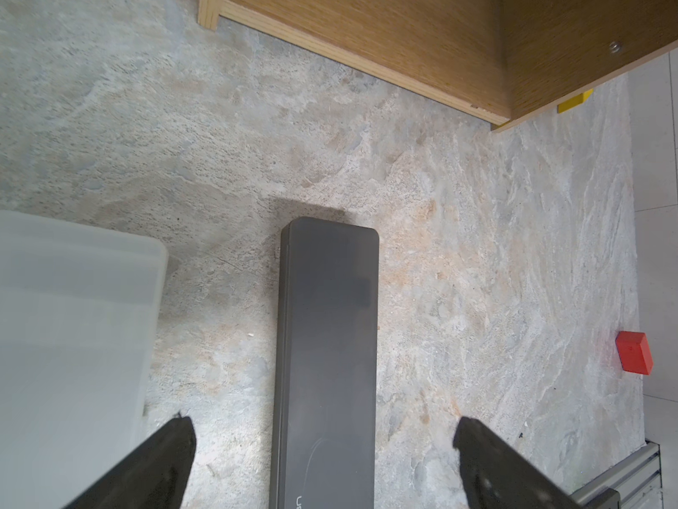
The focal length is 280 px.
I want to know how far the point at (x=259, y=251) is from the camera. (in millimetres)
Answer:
Depth: 187 millimetres.
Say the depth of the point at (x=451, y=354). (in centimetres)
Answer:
Around 27.1 centimetres.
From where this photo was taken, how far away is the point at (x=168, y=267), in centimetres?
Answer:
15.9 centimetres.
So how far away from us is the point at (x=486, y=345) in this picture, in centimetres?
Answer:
About 30.0 centimetres from the camera.
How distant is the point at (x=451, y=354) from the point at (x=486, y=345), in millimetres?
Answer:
Looks like 56 millimetres.
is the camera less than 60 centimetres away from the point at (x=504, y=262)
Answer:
Yes.
